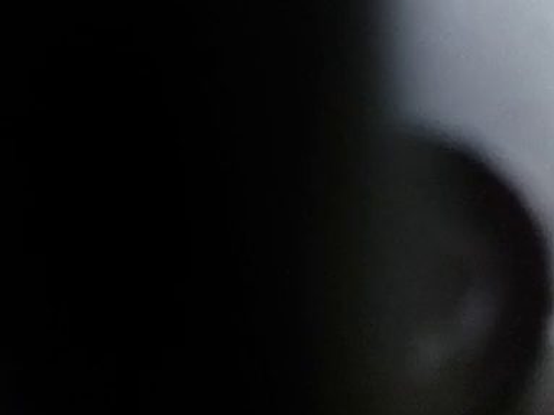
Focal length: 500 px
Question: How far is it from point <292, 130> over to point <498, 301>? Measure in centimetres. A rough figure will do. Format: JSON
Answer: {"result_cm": 8}

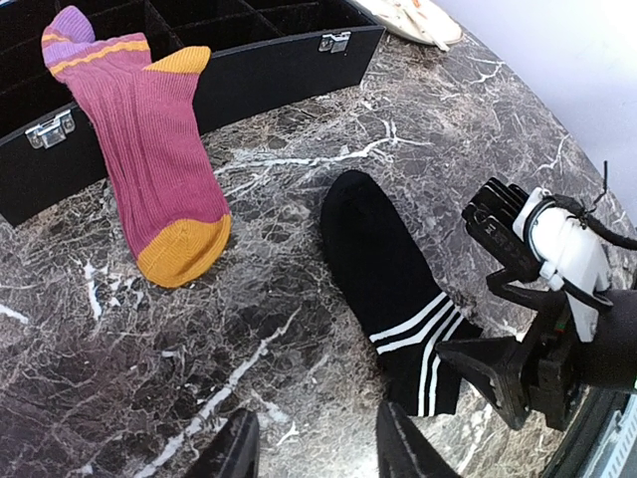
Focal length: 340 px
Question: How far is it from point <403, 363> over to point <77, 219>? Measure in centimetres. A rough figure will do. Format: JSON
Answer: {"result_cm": 25}

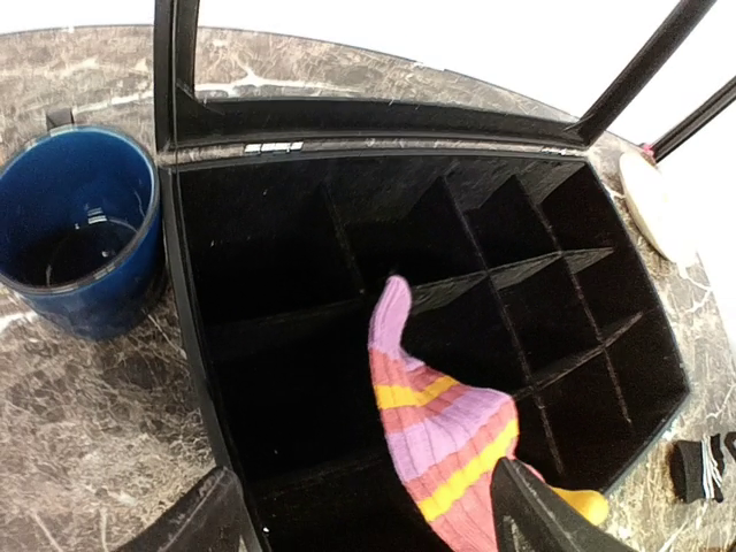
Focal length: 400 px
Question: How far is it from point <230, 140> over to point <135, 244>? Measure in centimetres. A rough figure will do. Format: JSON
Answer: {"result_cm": 7}

